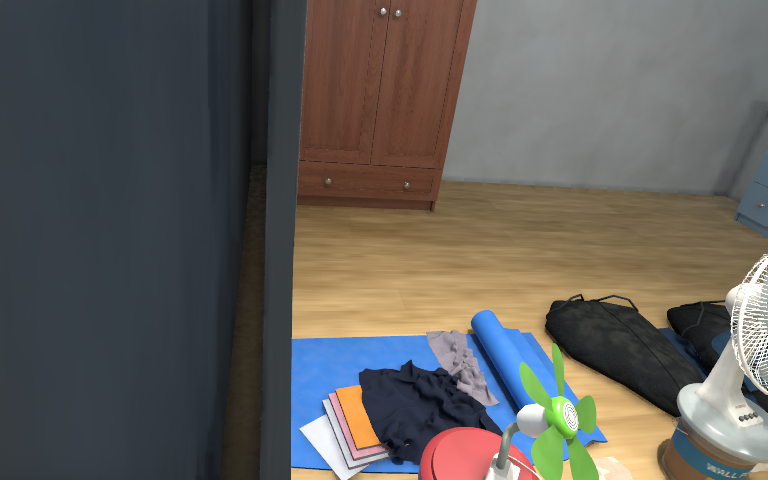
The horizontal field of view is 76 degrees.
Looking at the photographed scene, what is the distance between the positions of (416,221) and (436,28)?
39.89 inches

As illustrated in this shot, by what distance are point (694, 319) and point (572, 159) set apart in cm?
180.9

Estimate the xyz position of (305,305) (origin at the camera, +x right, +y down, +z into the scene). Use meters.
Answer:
(-0.312, 0.261, 1.945)

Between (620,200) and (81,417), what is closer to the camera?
(81,417)

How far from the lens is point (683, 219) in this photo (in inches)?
134.28

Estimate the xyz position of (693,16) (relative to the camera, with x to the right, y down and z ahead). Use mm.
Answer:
(2050, -1480, 3236)

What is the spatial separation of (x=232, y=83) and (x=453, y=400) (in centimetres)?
116.5

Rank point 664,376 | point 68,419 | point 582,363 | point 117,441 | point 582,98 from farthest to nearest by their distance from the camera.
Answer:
point 582,98
point 582,363
point 664,376
point 117,441
point 68,419

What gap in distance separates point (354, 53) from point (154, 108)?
2117mm

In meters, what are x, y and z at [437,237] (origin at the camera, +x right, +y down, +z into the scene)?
(0.289, -0.014, 2.641)

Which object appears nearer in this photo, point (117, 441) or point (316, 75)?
point (117, 441)

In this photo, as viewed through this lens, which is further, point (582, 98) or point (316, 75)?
point (582, 98)

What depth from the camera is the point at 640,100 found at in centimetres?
345.9

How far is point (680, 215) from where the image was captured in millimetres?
3475

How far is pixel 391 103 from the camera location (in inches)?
100.53

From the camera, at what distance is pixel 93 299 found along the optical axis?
0.293 meters

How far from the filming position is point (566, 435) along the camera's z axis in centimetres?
84.6

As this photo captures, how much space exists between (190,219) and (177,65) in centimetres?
20.9

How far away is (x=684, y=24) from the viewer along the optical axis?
127.97 inches

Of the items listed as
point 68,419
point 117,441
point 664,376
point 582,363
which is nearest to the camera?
point 68,419

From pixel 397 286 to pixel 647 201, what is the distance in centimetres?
247.3

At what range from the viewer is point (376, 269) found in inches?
89.03

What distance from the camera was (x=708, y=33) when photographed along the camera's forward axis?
3315 mm
